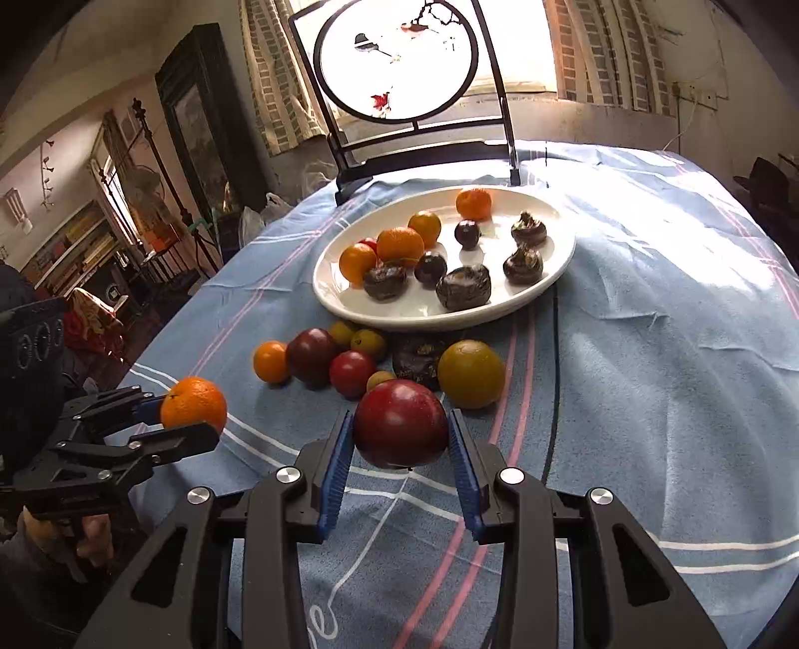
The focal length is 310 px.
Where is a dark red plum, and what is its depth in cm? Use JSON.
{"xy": [401, 422], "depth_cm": 11.0}
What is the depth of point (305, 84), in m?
0.932
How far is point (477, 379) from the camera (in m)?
0.161
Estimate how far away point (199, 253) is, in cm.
196.8
